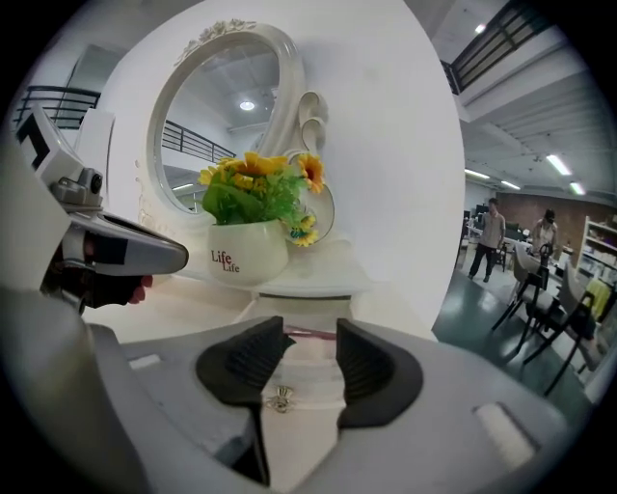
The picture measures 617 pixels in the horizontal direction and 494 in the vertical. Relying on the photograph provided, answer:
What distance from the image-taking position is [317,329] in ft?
0.647

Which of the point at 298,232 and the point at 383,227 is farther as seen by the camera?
the point at 383,227

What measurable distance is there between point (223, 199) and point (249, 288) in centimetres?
11.5

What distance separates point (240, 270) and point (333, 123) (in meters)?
0.299

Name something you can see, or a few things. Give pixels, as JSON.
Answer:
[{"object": "handle", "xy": [281, 398]}]

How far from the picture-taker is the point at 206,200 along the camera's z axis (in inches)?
5.78

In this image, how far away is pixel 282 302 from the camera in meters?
0.198

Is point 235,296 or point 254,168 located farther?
point 235,296

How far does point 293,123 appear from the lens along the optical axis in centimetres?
22.3

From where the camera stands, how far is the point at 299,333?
195 mm

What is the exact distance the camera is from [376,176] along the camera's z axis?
250 mm

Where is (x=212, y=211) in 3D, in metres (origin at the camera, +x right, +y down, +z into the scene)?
(-0.123, -0.045, 0.160)

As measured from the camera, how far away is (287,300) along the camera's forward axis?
0.649 ft

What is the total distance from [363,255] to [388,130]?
263 mm

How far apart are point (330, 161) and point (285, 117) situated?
122 mm

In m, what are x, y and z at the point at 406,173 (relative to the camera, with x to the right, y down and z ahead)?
(0.195, -0.151, 0.246)

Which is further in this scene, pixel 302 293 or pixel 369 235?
pixel 369 235

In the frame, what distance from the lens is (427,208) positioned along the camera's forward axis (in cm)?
26.5
